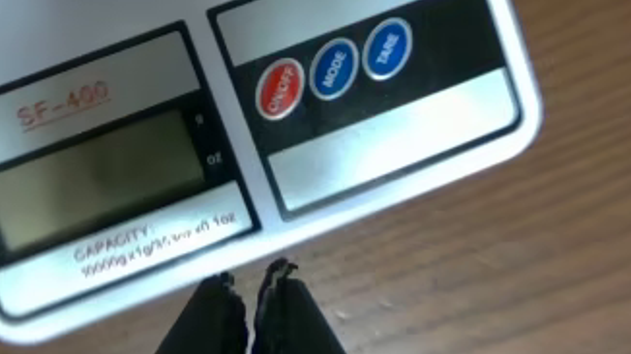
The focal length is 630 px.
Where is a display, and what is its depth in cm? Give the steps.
Location: (120, 173)
Edges: (80, 144), (109, 224)
Size in pixels = √((109 − 80)² + (224 − 144)²) = 85 px
Actual size ≈ 2.1 cm
Depth = focal length × actual size ÷ size in pixels = 630 × 2.1 ÷ 85 = 15.6 cm
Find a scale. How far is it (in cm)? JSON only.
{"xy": [177, 93], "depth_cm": 15.1}
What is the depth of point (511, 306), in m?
0.173
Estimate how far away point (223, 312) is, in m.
0.084
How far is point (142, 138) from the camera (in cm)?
15.1
